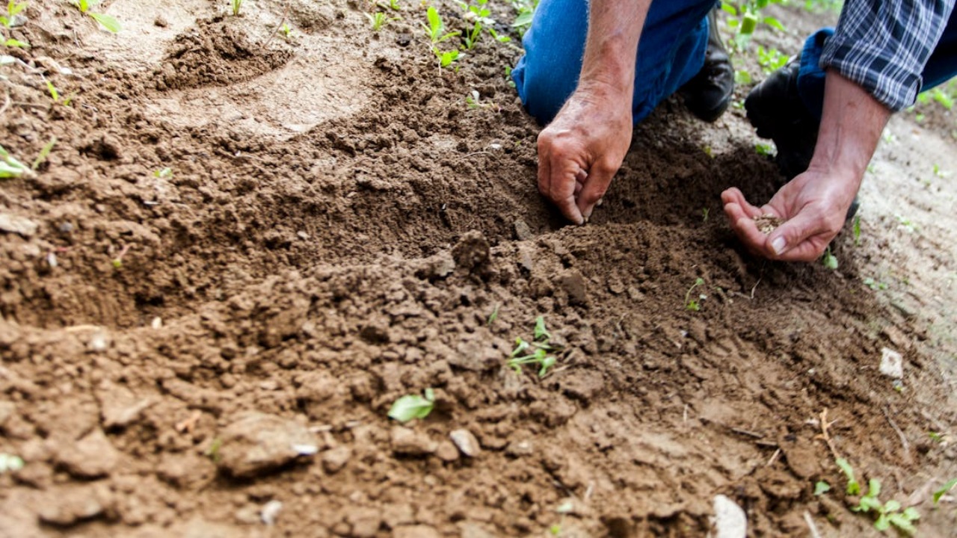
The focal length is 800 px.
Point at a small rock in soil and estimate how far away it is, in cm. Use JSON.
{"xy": [262, 443], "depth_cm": 60.2}
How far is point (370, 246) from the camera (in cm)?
79.5
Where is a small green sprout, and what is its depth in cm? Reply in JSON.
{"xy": [534, 350], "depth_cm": 71.9}
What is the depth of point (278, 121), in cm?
87.8
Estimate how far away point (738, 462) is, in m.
0.704
